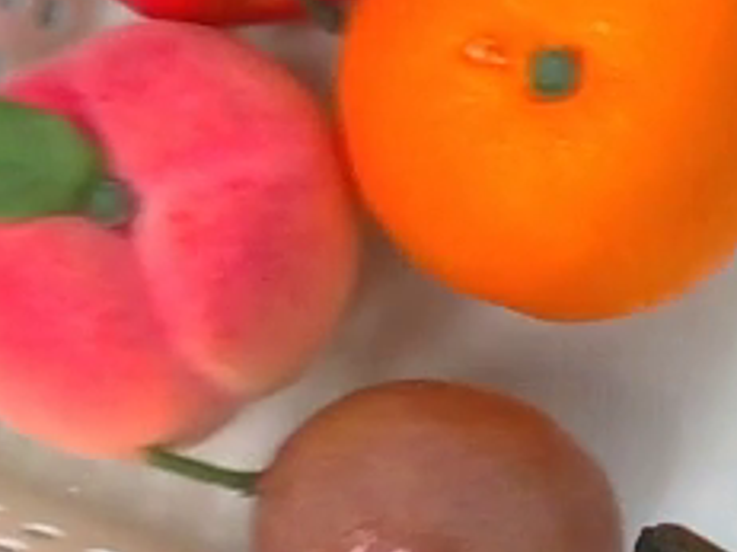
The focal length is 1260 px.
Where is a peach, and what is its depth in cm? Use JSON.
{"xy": [145, 240], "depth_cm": 20.9}
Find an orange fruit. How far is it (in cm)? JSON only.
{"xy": [575, 78], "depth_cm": 18.3}
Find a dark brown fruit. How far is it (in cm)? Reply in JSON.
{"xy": [435, 528], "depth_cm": 20.8}
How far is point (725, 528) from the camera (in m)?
0.25
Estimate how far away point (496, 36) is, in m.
0.18
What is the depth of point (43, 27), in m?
0.25
